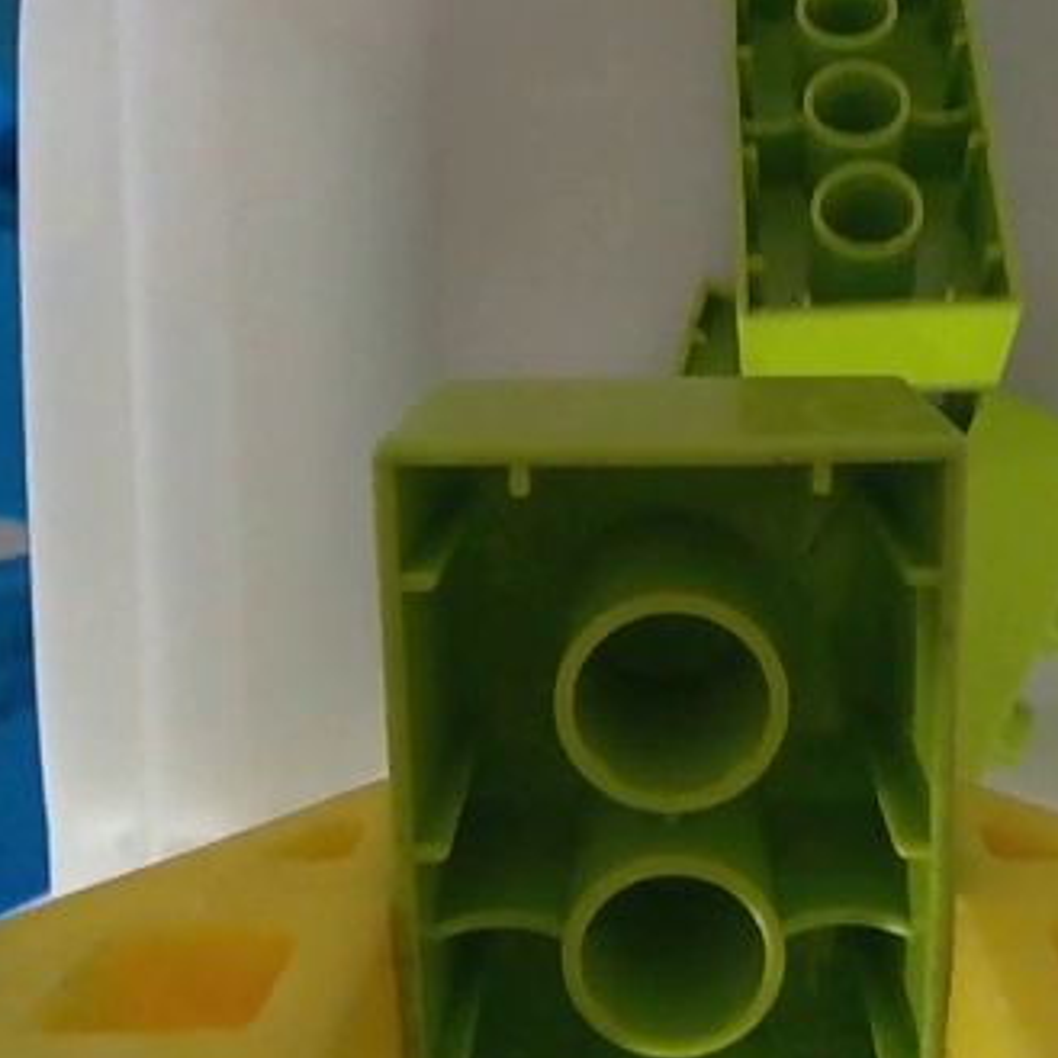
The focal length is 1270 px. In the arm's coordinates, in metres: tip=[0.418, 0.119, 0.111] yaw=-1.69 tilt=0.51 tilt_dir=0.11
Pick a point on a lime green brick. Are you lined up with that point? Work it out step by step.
Lime green brick: at (667, 709)
Spot straight below the gripper: (668, 845)
Error right in the picture: about 0.001 m
Error up in the picture: about 0.013 m
Picture right, in the arm's axes = (cos(yaw), sin(yaw)) = (cos(-1.69), sin(-1.69)) = (-0.119, -0.993)
Picture up, in the arm's axes = (-sin(yaw), cos(yaw)) = (0.993, -0.119)
Move = error right * picture right + error up * picture up = 0.001 * (-0.119, -0.993) + 0.013 * (0.993, -0.119) = (0.013, -0.003) m
Goal = tip + move = (0.418, 0.119) + (0.013, -0.003) = (0.431, 0.116) m
Length of the move = sqrt(0.013^2 + (-0.003)^2) = 0.013 m
Lined up (within 0.02 m)? 0.013 < 0.02, so yes
